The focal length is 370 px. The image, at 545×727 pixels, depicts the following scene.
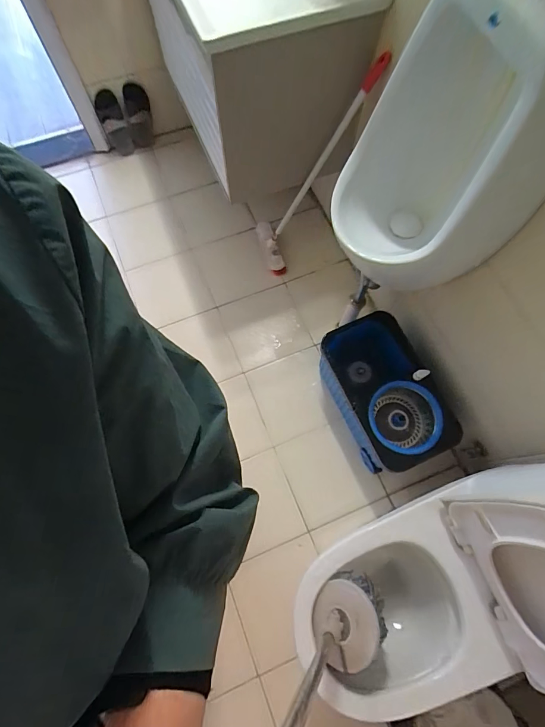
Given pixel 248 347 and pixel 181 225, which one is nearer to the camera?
pixel 248 347

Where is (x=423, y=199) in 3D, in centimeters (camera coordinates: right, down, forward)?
(44.6, -48.3, 108.0)

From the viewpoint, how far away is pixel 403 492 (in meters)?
1.277

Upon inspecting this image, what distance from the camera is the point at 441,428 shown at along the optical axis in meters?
1.104

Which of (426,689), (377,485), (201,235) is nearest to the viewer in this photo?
(426,689)

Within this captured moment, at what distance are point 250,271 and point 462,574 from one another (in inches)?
47.98

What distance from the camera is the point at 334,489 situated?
1.250m

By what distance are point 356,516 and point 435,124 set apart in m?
1.125

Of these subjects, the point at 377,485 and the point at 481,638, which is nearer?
the point at 481,638

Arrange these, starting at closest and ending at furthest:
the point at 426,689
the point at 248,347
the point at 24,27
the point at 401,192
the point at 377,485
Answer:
the point at 426,689, the point at 401,192, the point at 377,485, the point at 248,347, the point at 24,27

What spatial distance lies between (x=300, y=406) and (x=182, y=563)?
1117 millimetres

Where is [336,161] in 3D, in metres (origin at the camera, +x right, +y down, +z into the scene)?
(0.208, -0.656, 1.192)

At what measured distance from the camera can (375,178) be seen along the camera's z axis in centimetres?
101.1

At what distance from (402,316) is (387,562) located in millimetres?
862

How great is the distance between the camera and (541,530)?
58.7 centimetres

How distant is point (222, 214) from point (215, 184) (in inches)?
5.30

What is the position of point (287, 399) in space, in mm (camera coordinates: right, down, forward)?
(56, 133, 1358)

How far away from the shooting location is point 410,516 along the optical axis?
89.2 centimetres

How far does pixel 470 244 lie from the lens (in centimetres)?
74.2

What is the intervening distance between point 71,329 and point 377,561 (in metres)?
1.143

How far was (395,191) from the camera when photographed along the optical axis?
1052mm

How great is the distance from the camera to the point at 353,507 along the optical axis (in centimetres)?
122.0

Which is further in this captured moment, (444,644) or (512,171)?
(444,644)
